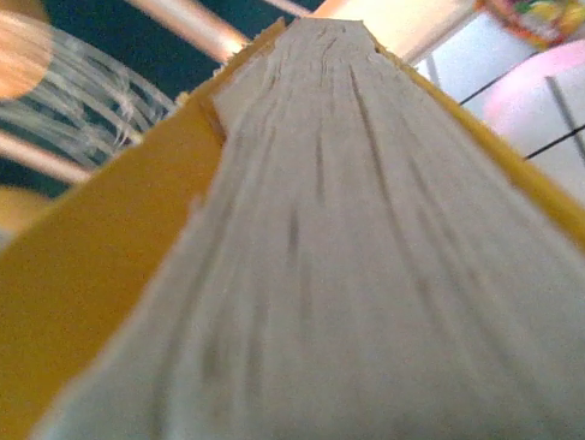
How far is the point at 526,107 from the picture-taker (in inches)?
15.76

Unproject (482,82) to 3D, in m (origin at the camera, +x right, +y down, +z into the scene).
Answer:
(0.183, -0.132, 0.452)

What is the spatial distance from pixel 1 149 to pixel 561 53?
2.421 ft

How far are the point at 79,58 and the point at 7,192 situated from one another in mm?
335

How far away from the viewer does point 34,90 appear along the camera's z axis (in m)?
0.639

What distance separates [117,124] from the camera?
68.1 cm

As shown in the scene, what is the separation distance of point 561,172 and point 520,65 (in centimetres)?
12.6

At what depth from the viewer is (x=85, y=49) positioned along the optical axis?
58.9cm

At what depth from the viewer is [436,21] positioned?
21.15 inches

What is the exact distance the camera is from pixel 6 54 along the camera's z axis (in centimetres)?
59.7

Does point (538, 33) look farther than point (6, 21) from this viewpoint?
No

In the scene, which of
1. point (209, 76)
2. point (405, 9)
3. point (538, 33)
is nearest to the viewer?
point (538, 33)

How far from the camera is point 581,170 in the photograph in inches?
13.39

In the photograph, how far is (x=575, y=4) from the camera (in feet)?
1.230

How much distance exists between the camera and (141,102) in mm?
651

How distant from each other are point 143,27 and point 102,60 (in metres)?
0.077

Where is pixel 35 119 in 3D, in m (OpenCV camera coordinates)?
(-0.355, -0.138, 0.678)

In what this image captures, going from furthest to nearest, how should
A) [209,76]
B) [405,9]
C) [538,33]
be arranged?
[209,76]
[405,9]
[538,33]

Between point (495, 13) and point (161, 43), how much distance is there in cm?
37.2

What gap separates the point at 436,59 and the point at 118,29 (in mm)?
365

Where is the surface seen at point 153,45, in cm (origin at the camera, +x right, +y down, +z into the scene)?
(-16.5, -20.7, 58.1)

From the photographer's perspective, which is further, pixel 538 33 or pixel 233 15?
pixel 233 15
